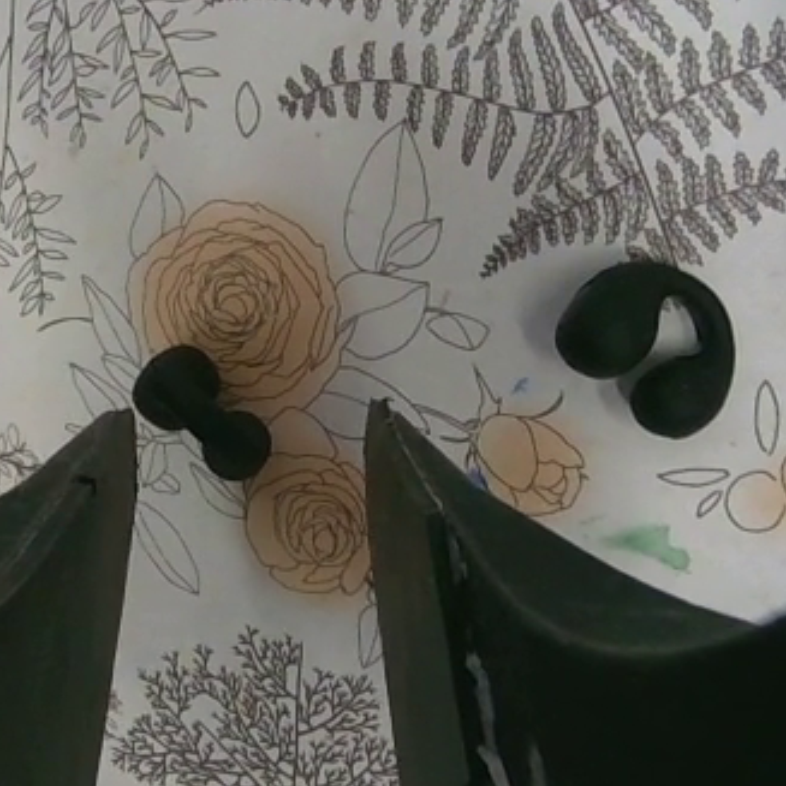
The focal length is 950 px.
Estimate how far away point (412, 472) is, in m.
0.114
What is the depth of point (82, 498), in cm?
10.5
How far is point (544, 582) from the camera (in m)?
0.081
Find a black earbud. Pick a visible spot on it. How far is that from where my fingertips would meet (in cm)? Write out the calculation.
Where the fingertips would meet: at (249, 433), depth ≈ 14.9 cm
Black earbud: at (606, 330), depth ≈ 14.0 cm
Forward = object depth - fingertip depth = 14.0 - 14.9 = -0.9 cm
Right of the fingertips ≈ 5.3 cm
Down from the fingertips ≈ -1.6 cm
Distance = sqrt(forward^2 + right^2 + down^2) = sqrt((-0.9)^2 + 5.3^2 + (-1.6)^2) = 5.6 cm
